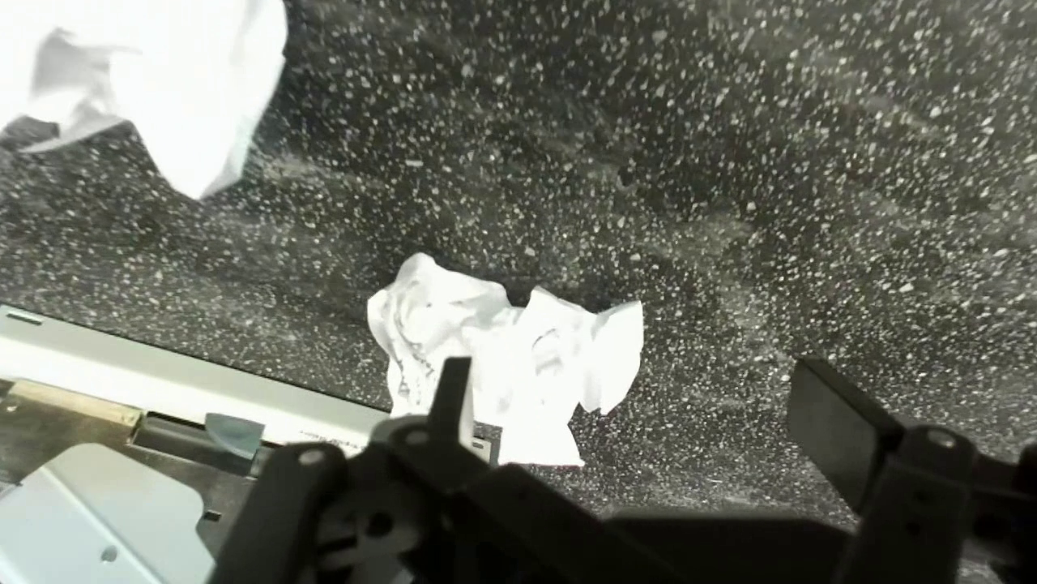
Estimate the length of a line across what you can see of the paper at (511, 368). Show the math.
True size ≈ 12.9 cm
Edge pixels: (375, 339), (625, 394)
Size in the image = √((625 − 375)² + (394 − 339)²) = 256 px
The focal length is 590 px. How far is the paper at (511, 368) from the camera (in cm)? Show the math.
Depth = focal length × true size / size in the image = 590 × 12.9 / 256 = 29.7 cm
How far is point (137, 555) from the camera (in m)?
0.27
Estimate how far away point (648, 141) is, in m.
0.23
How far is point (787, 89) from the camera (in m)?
0.21
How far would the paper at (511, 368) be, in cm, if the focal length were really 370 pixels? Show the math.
Depth = focal length × true size / size in the image = 370 × 12.9 / 256 = 18.6 cm
